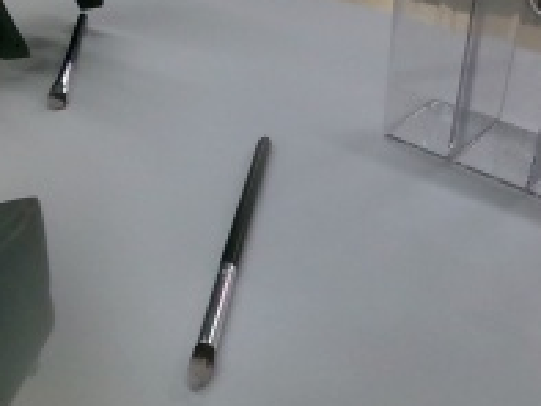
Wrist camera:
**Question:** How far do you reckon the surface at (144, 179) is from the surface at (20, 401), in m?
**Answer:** Approx. 0.127 metres.

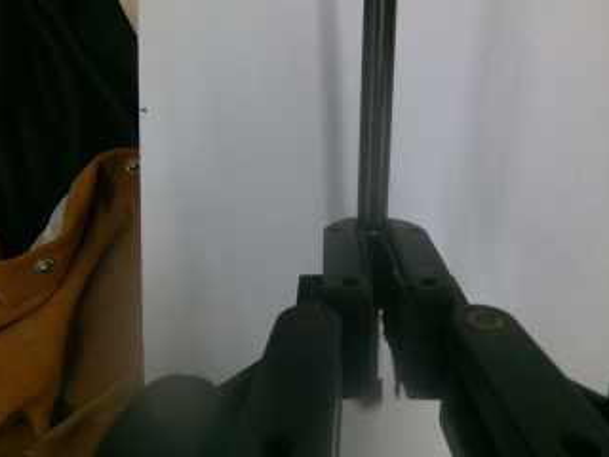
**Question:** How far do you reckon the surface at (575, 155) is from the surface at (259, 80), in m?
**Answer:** Approx. 0.123 metres.

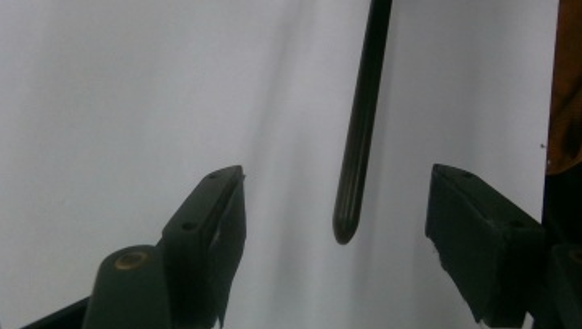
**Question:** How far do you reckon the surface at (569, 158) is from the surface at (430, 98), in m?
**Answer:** Approx. 0.115 metres.

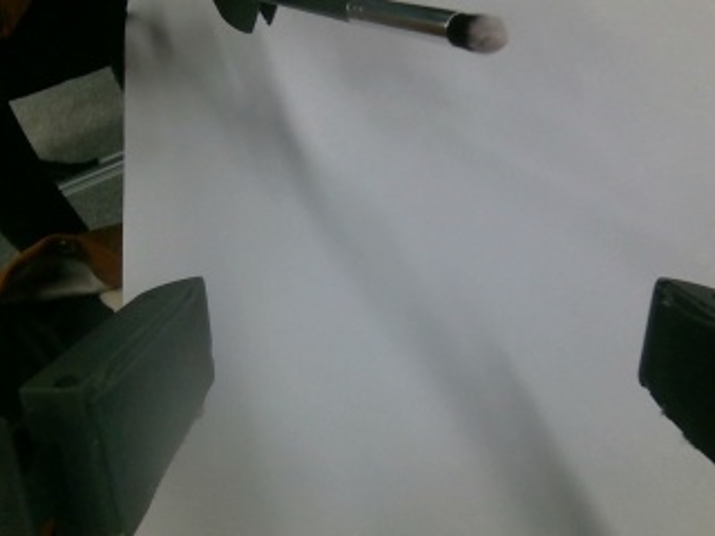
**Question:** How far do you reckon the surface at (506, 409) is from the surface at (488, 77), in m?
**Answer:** Approx. 0.168 metres.

